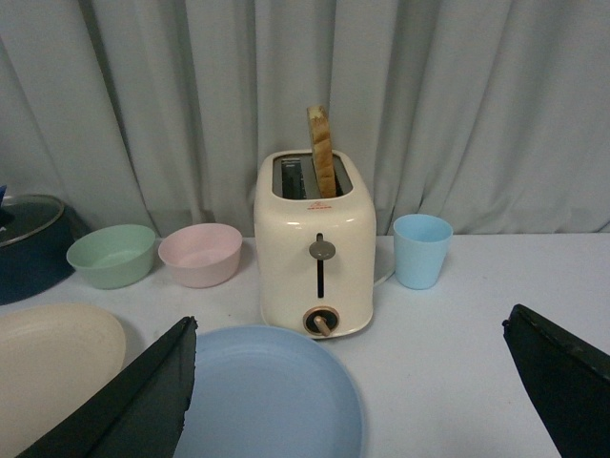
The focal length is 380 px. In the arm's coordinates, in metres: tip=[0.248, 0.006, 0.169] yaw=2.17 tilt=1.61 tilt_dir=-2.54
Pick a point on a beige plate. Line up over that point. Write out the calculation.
Beige plate: at (48, 367)
Where the gripper would land: below the picture
Offset right in the picture ≈ -0.295 m
Offset up in the picture ≈ 0.214 m
Picture right, in the arm's axes = (cos(yaw), sin(yaw)) = (cos(2.17), sin(2.17)) = (-0.564, 0.826)
Picture up, in the arm's axes = (-sin(yaw), cos(yaw)) = (-0.826, -0.564)
Move = offset right × picture right + offset up × picture up = -0.295 × (-0.564, 0.826) + 0.214 × (-0.826, -0.564) = (-0.010, -0.364) m
Target = tip + move = (0.248, 0.006) + (-0.010, -0.364) = (0.238, -0.358) m
Distance to move = √((-0.010)² + (-0.364)²) = 0.364 m
Already lined up (within 0.02 m)? 0.364 ≥ 0.02, so no
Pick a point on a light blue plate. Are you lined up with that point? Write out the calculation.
Light blue plate: at (267, 397)
Where the gripper would land: below the picture
Offset right in the picture ≈ -0.053 m
Offset up in the picture ≈ 0.176 m
Picture right, in the arm's axes = (cos(yaw), sin(yaw)) = (cos(2.17), sin(2.17)) = (-0.564, 0.826)
Picture up, in the arm's axes = (-sin(yaw), cos(yaw)) = (-0.826, -0.564)
Move = offset right × picture right + offset up × picture up = -0.053 × (-0.564, 0.826) + 0.176 × (-0.826, -0.564) = (-0.115, -0.143) m
Target = tip + move = (0.248, 0.006) + (-0.115, -0.143) = (0.133, -0.137) m
Distance to move = √((-0.115)² + (-0.143)²) = 0.184 m
Lined up (within 0.02 m)? 0.184 ≥ 0.02, so no
